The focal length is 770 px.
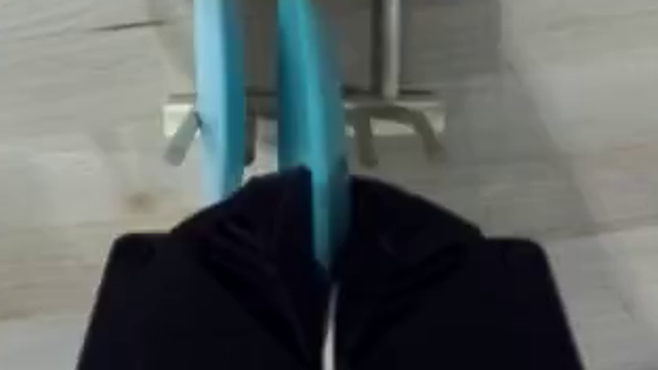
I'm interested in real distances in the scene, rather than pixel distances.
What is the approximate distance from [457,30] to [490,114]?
0.144ft

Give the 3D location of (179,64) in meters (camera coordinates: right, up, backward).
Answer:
(-0.068, 0.055, -0.346)

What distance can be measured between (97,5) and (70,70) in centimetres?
3.3

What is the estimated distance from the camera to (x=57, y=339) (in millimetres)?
392

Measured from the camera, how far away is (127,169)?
0.362m

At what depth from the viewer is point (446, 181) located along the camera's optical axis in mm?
373

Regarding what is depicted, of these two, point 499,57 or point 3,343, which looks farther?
point 3,343

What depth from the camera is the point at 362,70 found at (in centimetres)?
35.2

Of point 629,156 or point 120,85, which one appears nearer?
point 120,85

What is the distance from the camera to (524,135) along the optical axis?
1.201 feet

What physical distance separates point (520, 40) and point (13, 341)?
0.948ft

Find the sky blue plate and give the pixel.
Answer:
[310,87]

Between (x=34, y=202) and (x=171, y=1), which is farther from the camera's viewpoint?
(x=34, y=202)

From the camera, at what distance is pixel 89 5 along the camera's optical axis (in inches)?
13.17

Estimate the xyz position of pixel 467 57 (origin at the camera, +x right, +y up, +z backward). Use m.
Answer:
(0.064, 0.059, -0.351)

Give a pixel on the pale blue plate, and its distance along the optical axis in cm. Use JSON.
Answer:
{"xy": [215, 45], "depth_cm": 23.2}

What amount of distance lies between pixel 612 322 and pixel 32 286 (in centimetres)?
29.5

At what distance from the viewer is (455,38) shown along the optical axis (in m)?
0.348

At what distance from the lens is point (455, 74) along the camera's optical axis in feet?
1.161
